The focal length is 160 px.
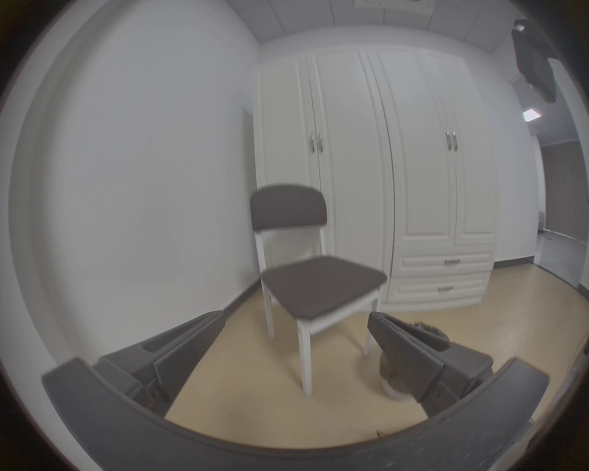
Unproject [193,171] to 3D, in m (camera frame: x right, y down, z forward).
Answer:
(-0.540, -0.345, 0.729)

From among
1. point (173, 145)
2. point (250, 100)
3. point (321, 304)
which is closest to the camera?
point (321, 304)

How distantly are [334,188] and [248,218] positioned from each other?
28.24 inches

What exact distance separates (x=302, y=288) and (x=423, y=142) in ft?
3.174

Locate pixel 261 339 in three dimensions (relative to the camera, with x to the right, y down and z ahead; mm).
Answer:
(-180, 572, 769)

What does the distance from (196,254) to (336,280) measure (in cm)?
71.0

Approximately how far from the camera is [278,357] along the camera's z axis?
0.651 m

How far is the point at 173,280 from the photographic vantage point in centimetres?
62.0

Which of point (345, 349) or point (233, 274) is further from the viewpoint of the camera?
point (233, 274)

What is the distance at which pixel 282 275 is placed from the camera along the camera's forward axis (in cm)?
59.1

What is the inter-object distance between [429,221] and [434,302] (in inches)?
21.63

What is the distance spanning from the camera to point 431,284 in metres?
0.762

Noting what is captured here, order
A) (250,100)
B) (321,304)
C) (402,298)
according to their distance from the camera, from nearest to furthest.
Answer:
(321,304)
(402,298)
(250,100)

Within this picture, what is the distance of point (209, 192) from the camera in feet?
2.787

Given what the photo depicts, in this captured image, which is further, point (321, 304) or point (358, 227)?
point (358, 227)

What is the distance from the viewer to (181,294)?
65.1 cm

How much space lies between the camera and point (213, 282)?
0.866 m

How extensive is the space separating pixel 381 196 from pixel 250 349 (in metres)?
1.057

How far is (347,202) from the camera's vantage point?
0.832 m

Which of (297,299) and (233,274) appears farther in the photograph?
(233,274)

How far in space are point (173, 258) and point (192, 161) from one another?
0.511 meters

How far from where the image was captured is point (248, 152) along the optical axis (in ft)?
3.947

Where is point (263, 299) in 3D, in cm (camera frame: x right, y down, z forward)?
(-24.1, 49.8, 118.1)
